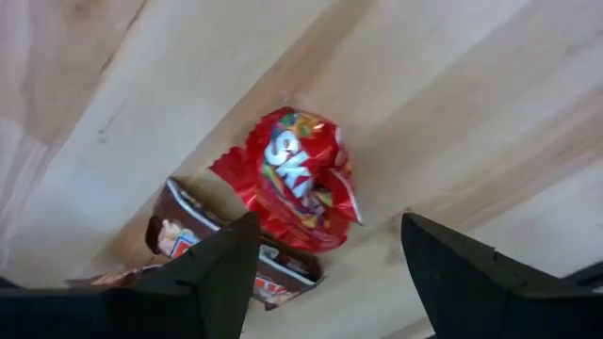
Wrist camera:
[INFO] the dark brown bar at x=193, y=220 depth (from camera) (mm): 137
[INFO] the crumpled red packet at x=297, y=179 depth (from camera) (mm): 108
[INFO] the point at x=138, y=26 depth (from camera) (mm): 112
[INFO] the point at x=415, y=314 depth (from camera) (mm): 190
